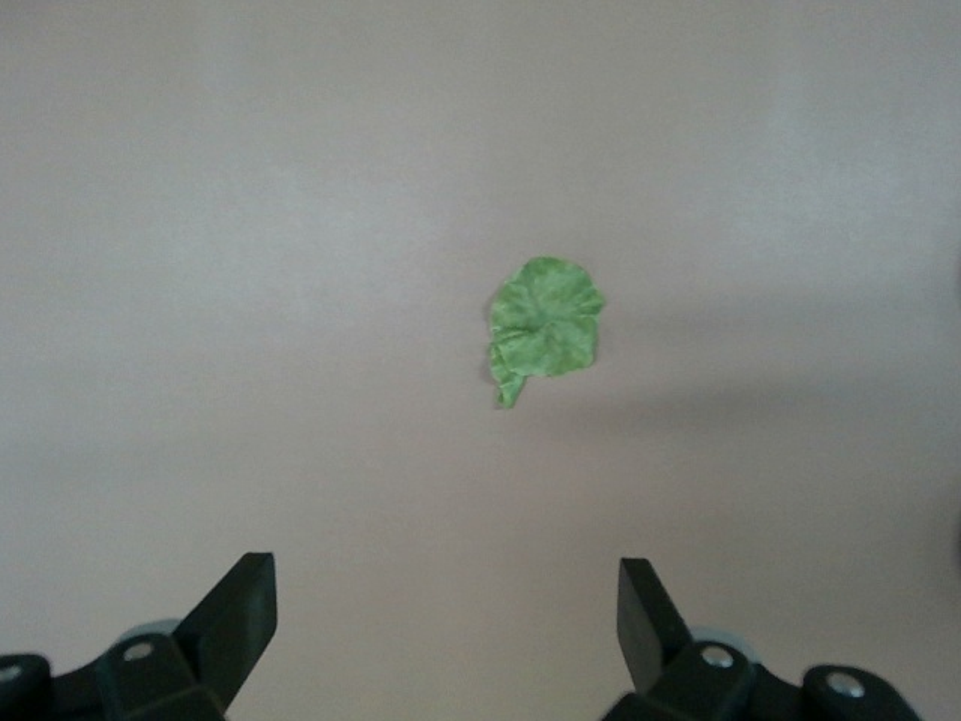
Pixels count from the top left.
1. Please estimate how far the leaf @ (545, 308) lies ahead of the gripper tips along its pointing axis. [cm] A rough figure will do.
~40 centimeters.
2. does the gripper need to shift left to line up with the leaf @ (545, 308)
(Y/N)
N.
